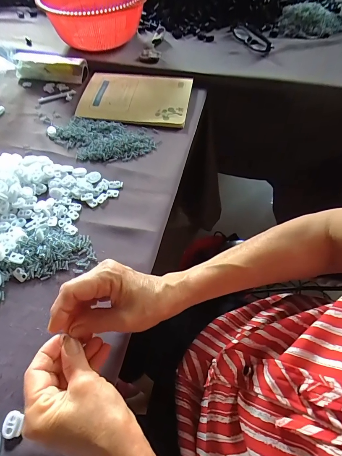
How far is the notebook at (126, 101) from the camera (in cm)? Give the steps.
Edges: (82, 94), (188, 104)
Real size ~ 20.4 cm
Apparent size = sqrt((188 - 82)**2 + (104 - 94)**2) = 106 px
Focal length ~ 280 px
Distance = focal length * real size / apparent size = 280 * 20.4 / 106 = 53.9 cm
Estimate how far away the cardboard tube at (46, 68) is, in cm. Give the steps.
Edges: (14, 63), (88, 69)
Real size ~ 15.6 cm
Apparent size = sqrt((88 - 14)**2 + (69 - 63)**2) = 74 px
Distance = focal length * real size / apparent size = 280 * 15.6 / 74 = 59.0 cm
